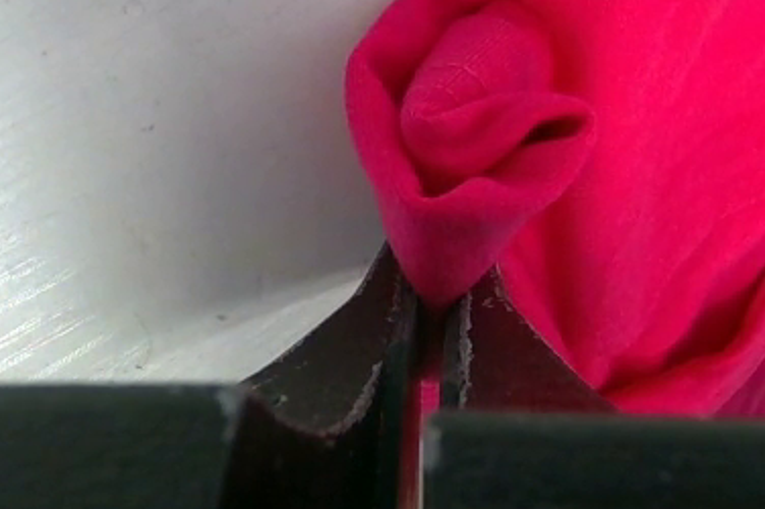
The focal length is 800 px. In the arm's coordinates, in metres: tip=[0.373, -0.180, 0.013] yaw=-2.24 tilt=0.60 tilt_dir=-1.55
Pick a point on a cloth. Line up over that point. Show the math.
Cloth: at (757, 131)
Spot straight below the gripper: (436, 241)
Gap right in the image ≈ 0.078 m
Gap up in the image ≈ 0.007 m
Image right, in the arm's axes = (cos(yaw), sin(yaw)) = (cos(-2.24), sin(-2.24)) = (-0.620, -0.784)
Image up, in the arm's axes = (-sin(yaw), cos(yaw)) = (0.784, -0.620)
Move = gap right * image right + gap up * image up = 0.078 * (-0.620, -0.784) + 0.007 * (0.784, -0.620) = (-0.043, -0.065) m
New position = tip + move = (0.373, -0.180) + (-0.043, -0.065) = (0.330, -0.245) m
Length of the move = sqrt((-0.043)^2 + (-0.065)^2) = 0.078 m
Lined up already (within 0.02 m)? 0.078 >= 0.02, so no
